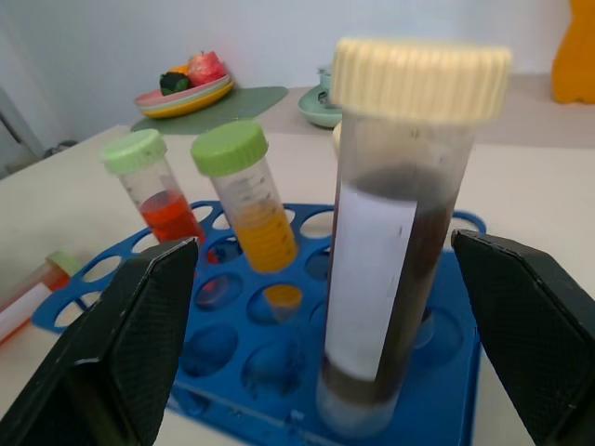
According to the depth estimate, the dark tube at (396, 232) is 8 centimeters from the camera.
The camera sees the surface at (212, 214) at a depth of 26 centimeters.
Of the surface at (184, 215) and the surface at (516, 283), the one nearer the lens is the surface at (516, 283).
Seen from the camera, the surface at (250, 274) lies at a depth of 20 centimeters.
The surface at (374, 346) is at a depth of 10 centimeters.
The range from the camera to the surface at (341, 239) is 9 centimeters.
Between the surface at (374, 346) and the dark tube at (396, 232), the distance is 4 centimeters.
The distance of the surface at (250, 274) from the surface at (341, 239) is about 11 centimeters.
